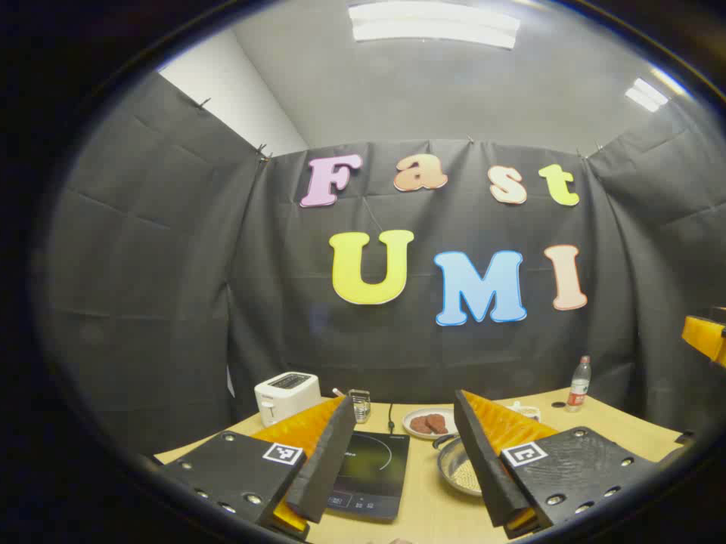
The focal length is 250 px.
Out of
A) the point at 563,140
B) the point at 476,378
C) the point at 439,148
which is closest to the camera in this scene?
the point at 476,378

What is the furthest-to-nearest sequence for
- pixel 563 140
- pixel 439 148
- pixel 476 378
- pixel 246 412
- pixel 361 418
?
pixel 563 140 → pixel 439 148 → pixel 246 412 → pixel 476 378 → pixel 361 418

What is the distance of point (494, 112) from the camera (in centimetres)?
166.4

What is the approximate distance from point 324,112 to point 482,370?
3.01 meters

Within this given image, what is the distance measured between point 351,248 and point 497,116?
2289 millimetres

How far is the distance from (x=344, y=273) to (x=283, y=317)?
34.8 centimetres

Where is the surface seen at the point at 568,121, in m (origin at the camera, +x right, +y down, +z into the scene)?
(1.941, -1.805, 1.275)

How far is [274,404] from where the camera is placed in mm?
544

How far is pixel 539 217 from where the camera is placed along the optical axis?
873 millimetres

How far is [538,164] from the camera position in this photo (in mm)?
942

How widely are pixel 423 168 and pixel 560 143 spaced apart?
7.050 feet

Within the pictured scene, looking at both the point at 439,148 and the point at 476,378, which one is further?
the point at 439,148

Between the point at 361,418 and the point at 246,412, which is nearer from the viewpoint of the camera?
the point at 361,418

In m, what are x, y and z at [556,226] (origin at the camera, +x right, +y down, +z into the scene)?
(0.886, -0.255, 0.839)

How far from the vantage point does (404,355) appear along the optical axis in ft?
2.88

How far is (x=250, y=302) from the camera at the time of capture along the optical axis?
1.03 meters

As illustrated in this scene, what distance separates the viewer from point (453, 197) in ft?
3.25

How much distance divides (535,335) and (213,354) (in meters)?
1.38

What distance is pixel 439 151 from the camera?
1103 mm

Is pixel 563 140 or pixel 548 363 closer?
pixel 548 363

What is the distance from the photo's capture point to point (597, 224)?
73.4 cm

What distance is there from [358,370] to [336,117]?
9.210ft

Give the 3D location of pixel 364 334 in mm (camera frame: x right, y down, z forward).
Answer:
(2, 277, 922)
